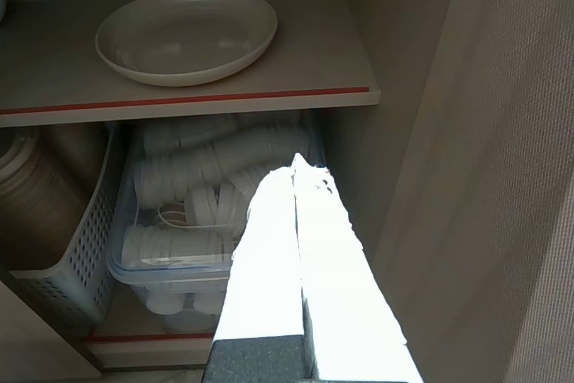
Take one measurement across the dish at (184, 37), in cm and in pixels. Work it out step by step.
True span ≈ 19.9 cm
Opposite edges: (96, 46), (276, 28)
Span in pixels = √((276 - 96)² + (46 - 28)²) = 181 px
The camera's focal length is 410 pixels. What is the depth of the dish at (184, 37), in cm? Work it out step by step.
Depth = focal length · true span / span in pixels = 410 · 19.9 / 181 = 45.1 cm
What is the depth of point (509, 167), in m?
0.203
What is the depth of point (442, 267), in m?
0.288
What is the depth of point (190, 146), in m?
0.665
